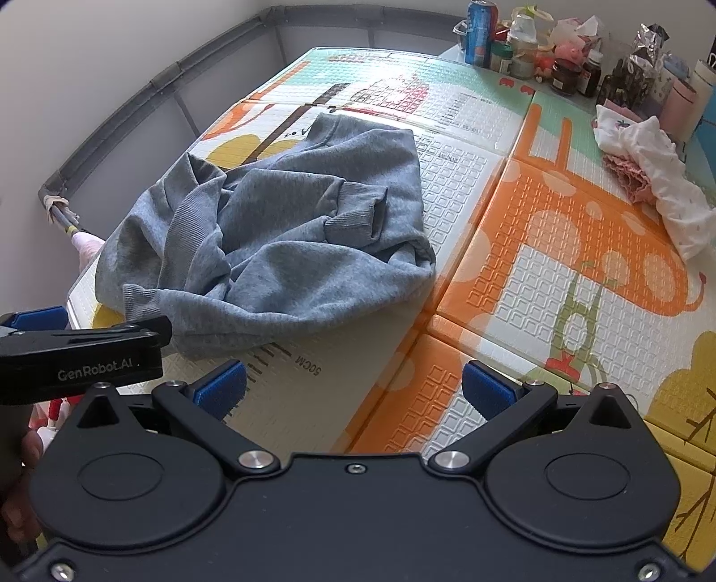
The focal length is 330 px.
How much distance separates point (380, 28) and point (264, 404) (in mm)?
1747

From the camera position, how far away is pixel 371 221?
1.173 feet

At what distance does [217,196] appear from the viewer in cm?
39.2

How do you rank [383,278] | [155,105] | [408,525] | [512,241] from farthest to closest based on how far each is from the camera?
[155,105]
[512,241]
[383,278]
[408,525]

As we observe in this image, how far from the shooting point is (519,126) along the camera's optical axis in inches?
20.44

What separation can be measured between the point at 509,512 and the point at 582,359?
0.362 meters

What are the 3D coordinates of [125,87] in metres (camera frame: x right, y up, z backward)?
(-0.994, 0.879, -0.963)

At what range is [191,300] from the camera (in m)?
0.284

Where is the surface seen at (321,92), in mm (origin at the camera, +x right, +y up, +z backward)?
(-81, 432, -622)

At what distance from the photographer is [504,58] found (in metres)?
0.567

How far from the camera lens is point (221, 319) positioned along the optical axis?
28.3cm

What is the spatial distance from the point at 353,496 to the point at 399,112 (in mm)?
631

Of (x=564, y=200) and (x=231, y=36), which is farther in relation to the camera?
(x=231, y=36)

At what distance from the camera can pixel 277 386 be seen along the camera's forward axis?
336 mm

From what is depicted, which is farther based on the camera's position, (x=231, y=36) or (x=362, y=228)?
(x=231, y=36)

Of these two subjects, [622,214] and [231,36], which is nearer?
[622,214]

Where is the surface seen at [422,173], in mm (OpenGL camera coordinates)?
(93, 178, -466)

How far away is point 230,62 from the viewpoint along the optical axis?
53.73 inches

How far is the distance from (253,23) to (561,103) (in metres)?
1.673

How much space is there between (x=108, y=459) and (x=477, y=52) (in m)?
0.860

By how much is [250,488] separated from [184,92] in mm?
1763

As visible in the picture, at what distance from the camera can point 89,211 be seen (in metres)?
1.080

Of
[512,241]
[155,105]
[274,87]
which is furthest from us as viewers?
[155,105]
